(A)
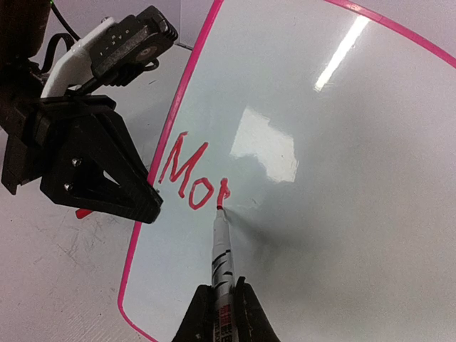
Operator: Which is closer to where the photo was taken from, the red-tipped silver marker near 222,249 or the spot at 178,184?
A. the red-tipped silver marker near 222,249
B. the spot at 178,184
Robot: A
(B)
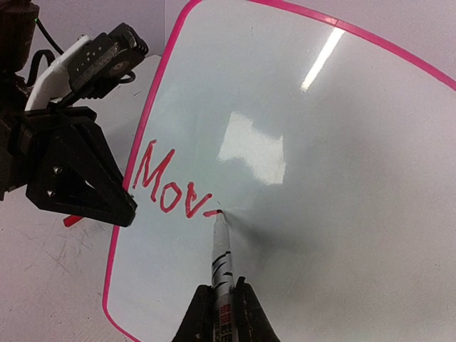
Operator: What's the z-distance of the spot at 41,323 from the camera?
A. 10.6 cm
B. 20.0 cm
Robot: B
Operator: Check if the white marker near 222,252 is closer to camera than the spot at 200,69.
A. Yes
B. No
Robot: A
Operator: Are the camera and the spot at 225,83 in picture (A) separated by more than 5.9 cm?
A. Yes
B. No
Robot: A
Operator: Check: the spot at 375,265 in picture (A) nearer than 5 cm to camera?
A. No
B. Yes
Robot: A
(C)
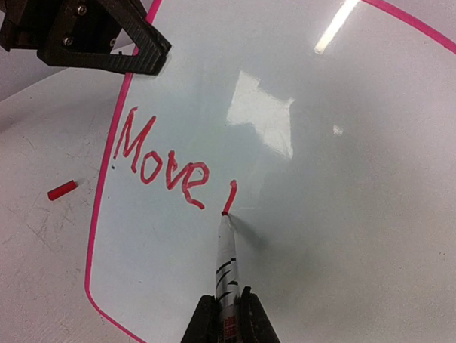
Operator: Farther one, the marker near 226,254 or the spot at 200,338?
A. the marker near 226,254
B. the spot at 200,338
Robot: A
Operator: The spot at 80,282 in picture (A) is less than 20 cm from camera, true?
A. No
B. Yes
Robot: A
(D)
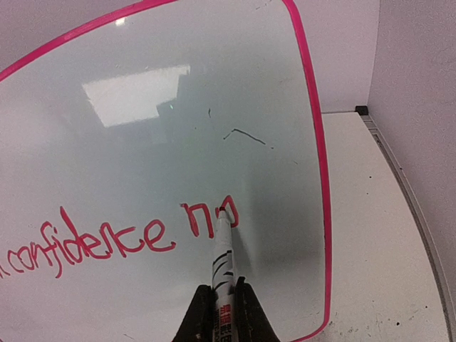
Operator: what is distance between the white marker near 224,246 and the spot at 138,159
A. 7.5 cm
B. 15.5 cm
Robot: A
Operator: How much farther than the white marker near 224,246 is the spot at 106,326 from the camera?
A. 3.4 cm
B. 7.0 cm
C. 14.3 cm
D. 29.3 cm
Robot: B
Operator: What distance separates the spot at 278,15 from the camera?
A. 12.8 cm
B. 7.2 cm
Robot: A
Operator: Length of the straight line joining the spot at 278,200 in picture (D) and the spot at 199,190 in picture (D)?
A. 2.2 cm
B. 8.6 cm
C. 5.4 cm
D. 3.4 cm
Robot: C
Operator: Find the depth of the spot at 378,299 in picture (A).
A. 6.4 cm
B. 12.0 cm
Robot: B
